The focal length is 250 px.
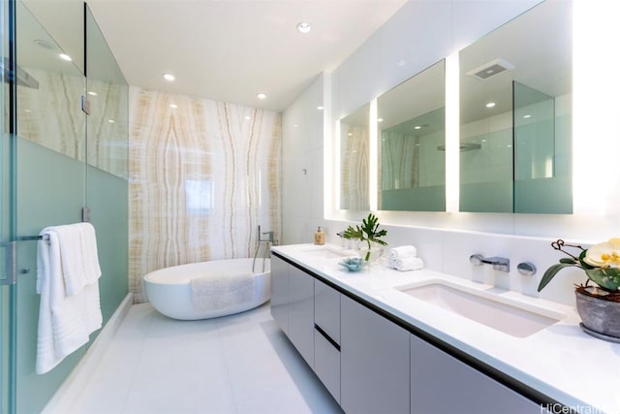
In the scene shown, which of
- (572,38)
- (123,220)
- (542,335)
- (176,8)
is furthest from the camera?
(123,220)

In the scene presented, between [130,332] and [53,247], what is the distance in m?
1.55

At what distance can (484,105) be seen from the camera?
52.5 inches

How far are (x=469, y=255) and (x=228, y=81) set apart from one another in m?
2.88

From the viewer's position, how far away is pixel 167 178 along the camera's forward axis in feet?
10.4

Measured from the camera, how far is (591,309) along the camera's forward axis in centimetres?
75

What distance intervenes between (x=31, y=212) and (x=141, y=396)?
127 cm

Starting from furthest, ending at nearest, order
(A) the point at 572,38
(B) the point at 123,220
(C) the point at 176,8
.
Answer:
1. (B) the point at 123,220
2. (C) the point at 176,8
3. (A) the point at 572,38

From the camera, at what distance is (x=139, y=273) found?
304cm

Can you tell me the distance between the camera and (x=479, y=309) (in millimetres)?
1178

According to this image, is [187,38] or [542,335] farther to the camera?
[187,38]

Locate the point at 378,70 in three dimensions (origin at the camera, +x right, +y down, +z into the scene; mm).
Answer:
(552, -1105, 2029)

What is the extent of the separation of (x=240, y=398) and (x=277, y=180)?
274cm

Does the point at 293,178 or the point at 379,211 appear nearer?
the point at 379,211

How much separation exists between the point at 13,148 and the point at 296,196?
8.10 feet

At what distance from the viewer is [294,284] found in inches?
75.1

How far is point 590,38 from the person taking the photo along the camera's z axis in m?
1.01

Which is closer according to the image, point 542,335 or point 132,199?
point 542,335

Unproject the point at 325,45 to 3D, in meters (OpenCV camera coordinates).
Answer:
(0.13, -1.41, 2.19)

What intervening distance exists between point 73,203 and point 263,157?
7.65ft

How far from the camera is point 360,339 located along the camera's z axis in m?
1.15

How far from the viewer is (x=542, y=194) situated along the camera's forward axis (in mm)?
1113

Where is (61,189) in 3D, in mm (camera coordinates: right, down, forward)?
(-1539, -108, 1555)
